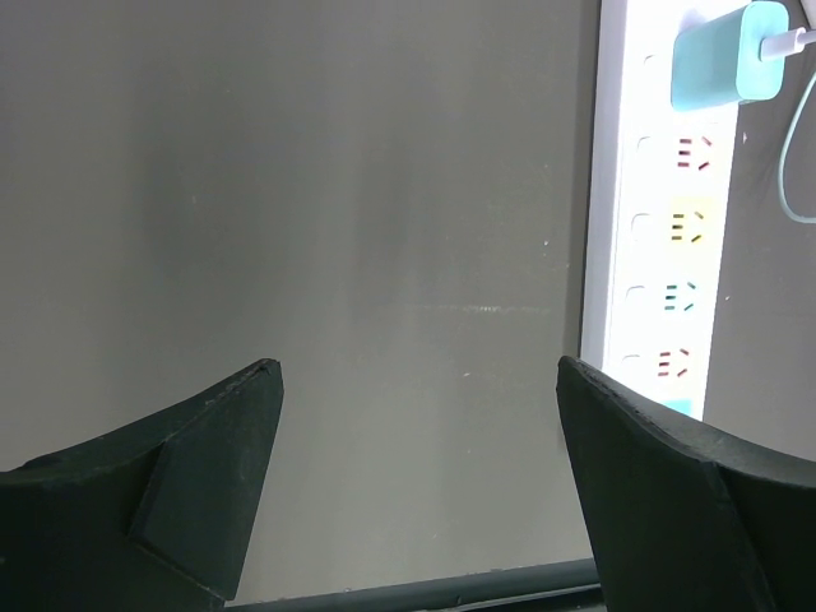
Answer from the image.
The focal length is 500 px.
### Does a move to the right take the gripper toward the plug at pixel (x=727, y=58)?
Yes.

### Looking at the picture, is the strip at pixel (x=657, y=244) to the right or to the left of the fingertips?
right

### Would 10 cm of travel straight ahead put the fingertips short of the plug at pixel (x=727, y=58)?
Yes.

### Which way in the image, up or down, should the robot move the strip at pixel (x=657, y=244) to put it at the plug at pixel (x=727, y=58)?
up

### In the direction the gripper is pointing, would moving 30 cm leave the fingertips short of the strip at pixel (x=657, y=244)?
No.

